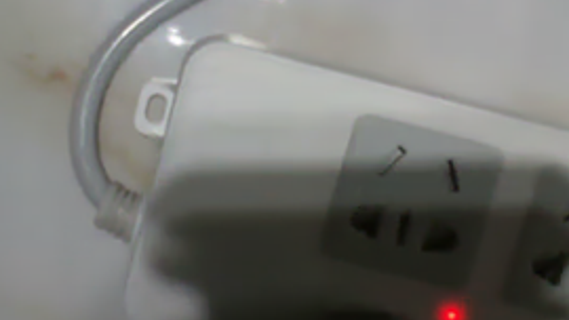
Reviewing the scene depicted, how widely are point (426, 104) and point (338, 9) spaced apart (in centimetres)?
4.0

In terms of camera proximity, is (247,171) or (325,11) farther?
(325,11)

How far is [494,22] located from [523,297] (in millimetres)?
69

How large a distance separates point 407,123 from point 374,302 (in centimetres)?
4.1

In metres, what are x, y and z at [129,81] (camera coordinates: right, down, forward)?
(-0.039, -0.020, 0.238)

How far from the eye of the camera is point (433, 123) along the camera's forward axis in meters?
0.215

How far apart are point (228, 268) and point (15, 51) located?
0.078 meters

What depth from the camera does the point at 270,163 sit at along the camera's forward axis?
0.701 ft

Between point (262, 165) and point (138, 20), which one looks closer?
point (262, 165)

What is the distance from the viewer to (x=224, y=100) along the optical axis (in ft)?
0.692

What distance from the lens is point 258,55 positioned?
211 mm

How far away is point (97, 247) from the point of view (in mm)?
245

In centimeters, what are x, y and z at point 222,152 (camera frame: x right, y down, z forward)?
(-1.4, -0.2, 21.3)

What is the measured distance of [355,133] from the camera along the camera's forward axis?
0.214 metres

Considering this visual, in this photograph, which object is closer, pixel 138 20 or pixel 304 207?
pixel 304 207

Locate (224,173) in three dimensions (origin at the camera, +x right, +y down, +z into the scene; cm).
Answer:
(-1.3, 0.3, 21.3)

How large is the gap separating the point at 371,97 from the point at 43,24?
3.37 inches

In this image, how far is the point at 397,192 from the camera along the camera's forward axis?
0.216m

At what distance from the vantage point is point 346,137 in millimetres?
214

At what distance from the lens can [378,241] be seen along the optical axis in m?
0.218

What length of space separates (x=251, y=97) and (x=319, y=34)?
0.125 ft
